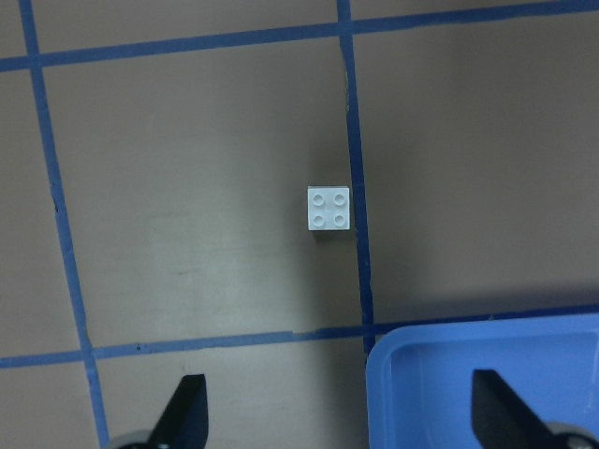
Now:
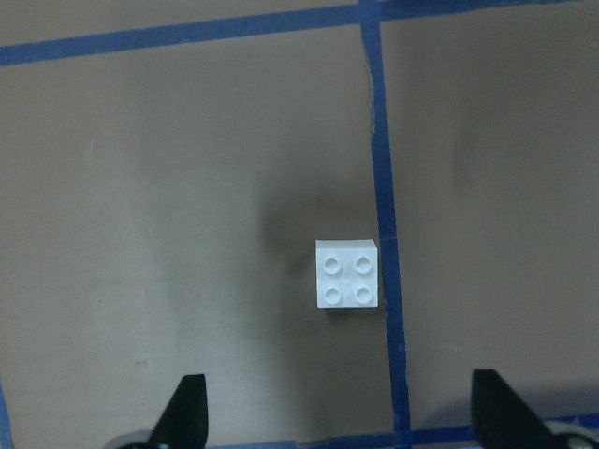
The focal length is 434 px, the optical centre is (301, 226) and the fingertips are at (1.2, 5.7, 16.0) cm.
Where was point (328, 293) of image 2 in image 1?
[315, 219]
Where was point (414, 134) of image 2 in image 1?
[376, 112]
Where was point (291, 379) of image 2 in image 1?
[290, 286]
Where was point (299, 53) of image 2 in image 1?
[297, 55]
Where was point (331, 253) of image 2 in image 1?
[318, 191]
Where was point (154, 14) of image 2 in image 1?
[198, 27]
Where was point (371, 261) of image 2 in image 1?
[344, 197]
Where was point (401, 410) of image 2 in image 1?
[367, 308]
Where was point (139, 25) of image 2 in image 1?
[188, 35]
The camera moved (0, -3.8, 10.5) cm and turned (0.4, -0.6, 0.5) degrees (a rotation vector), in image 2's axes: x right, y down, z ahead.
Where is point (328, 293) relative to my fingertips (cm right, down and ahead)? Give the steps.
Match in image 1: (315, 219)
Lens distortion: small
With the camera's turn undone = (315, 219) rotated by (-0.4, 0.6, -0.5) degrees = (320, 222)
Parallax in y = 222 - 293 = -71 px
Pixels from centre = 222 - 226 = -4 px
Depth = (focal length × move down - pixels from centre × move ahead) / parallax = (434 × (-3.8) - (-4) × 10.5) / (-71) = (-1649.2 - (-42)) / (-71) = -1607.2 / (-71) = 22.6 cm
Right of the camera = (x - centre x) × depth / focal length = (328 - 301) × 22.6 / 434 = 1.4 cm
Down from the camera = (y - centre y) × depth / focal length = (293 - 226) × 22.6 / 434 = 3.5 cm
From the fingertips = (right, down, depth) - fingertips = (1.4, 3.5, 22.6) - (1.2, 5.7, 16.0) = (0.2, -2.2, 6.6) cm
Between the fingers? no
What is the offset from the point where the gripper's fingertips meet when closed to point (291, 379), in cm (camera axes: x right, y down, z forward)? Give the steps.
Match in image 1: (290, 286)
Lens distortion: small
With the camera's turn undone = (290, 286) rotated by (-0.4, 0.6, -0.5) degrees = (295, 289)
Parallax in y = 289 - 379 = -90 px
Pixels from centre = 289 - 226 = 63 px
Depth = (focal length × move down - pixels from centre × move ahead) / parallax = (434 × (-3.8) - 63 × 10.5) / (-90) = (-1649.2 - 661.5) / (-90) = -2310.7 / (-90) = 25.7 cm
Right of the camera = (x - centre x) × depth / focal length = (291 - 301) × 25.7 / 434 = -0.6 cm
Down from the camera = (y - centre y) × depth / focal length = (379 - 226) × 25.7 / 434 = 9.1 cm
From the fingertips = (right, down, depth) - fingertips = (-0.6, 9.1, 25.7) - (1.2, 5.7, 16.0) = (-1.8, 3.4, 9.7) cm
Between the fingers? no
